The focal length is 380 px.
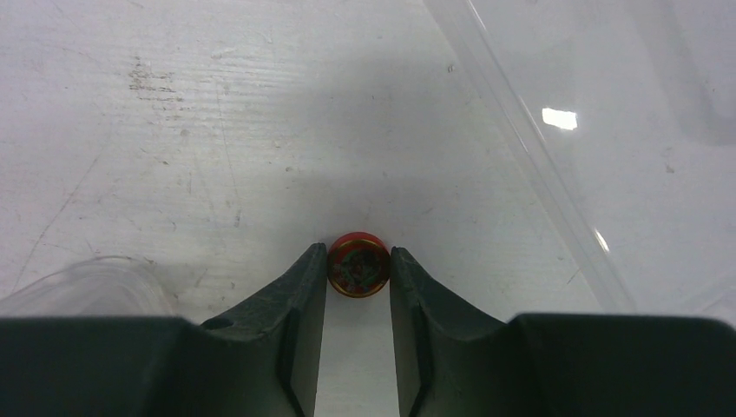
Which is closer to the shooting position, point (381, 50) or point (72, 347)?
point (72, 347)

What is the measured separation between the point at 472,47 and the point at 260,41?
77 millimetres

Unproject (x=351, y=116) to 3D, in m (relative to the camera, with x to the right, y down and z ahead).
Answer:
(-0.005, -0.034, 0.141)

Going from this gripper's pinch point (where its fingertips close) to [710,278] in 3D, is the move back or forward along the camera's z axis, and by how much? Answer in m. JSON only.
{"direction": "forward", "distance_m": 0.021}

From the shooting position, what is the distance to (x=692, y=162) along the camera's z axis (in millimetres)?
157

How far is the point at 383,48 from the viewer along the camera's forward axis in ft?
0.447

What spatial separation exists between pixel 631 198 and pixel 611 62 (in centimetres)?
5.7

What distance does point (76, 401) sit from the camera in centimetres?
2.9

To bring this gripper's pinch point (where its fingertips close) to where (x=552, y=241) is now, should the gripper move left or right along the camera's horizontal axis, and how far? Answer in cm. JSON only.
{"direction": "right", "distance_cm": 8.3}

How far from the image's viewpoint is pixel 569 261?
16.2 cm

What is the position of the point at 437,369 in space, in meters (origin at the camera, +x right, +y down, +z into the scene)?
(0.010, 0.022, 0.052)

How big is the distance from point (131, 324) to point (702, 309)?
23.1cm

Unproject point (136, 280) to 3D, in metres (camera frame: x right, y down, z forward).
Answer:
(-0.090, 0.028, 0.147)

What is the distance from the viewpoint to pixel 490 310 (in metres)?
0.164

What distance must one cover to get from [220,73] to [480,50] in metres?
0.095

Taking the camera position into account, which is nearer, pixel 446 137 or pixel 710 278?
pixel 446 137

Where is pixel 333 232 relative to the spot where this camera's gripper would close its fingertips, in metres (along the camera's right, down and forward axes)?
(-0.009, -0.009, 0.000)

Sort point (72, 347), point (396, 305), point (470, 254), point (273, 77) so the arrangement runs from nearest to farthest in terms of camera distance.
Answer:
1. point (72, 347)
2. point (396, 305)
3. point (273, 77)
4. point (470, 254)

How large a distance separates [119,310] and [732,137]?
261 millimetres

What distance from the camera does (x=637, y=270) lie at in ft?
0.546

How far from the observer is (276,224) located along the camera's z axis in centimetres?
14.7

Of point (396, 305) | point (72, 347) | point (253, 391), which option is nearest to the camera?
point (72, 347)

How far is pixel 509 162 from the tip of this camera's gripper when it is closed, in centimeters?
7.1

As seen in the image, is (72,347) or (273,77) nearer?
(72,347)

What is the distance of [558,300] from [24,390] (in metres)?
0.179

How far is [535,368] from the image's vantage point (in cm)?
3.1

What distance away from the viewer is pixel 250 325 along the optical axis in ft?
0.236
